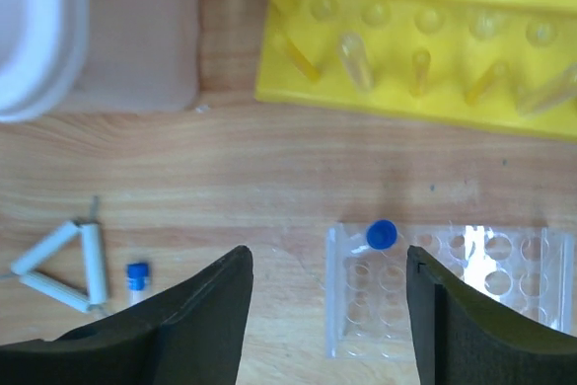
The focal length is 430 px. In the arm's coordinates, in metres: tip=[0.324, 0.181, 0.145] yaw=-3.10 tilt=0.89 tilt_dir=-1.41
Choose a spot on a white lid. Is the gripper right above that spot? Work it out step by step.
White lid: at (11, 11)
Spot straight below the gripper: (366, 235)
Error right in the image ~ -0.249 m
Error up in the image ~ 0.155 m
Image right, in the arm's axes = (cos(yaw), sin(yaw)) = (cos(-3.10), sin(-3.10)) = (-0.999, -0.042)
Image up, in the arm's axes = (-sin(yaw), cos(yaw)) = (0.042, -0.999)
Move = error right * image right + error up * image up = -0.249 * (-0.999, -0.042) + 0.155 * (0.042, -0.999) = (0.255, -0.144) m
New position = tip + move = (0.324, 0.181) + (0.255, -0.144) = (0.579, 0.037) m
Distance to move = sqrt(0.255**2 + (-0.144)**2) = 0.293 m
Lined up (within 0.02 m)? 0.293 >= 0.02, so no
